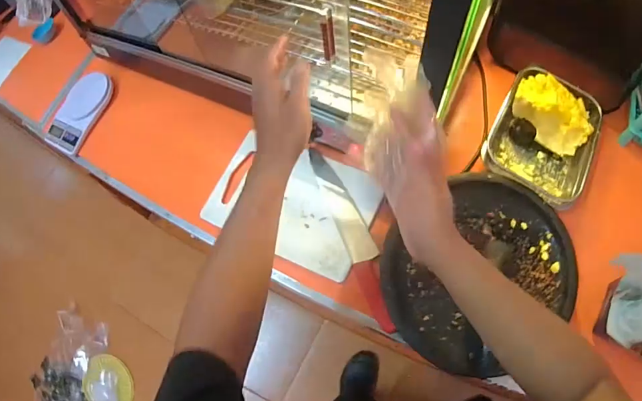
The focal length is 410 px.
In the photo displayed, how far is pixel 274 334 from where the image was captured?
1.457 meters

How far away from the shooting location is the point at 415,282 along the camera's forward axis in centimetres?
64.3

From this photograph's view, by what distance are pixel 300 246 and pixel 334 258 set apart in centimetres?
6.4

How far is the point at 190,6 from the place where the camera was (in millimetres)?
897

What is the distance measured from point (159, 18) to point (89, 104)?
0.967 feet

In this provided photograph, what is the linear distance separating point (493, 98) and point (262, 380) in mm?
1267

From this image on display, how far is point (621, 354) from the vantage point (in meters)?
0.561

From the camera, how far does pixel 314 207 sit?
0.743 metres

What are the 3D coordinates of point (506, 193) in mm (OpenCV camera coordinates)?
(333, -12, 680)

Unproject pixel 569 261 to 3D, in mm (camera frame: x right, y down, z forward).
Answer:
(433, 108, 612)

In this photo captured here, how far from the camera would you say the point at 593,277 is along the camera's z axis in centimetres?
63.7

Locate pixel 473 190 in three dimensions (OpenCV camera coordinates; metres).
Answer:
(0.269, -0.018, 0.688)

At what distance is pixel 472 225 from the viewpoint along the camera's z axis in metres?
0.676

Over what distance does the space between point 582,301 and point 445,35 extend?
57.4cm

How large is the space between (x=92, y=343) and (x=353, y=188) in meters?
1.369

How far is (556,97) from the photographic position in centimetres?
71.7

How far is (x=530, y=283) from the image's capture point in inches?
24.69
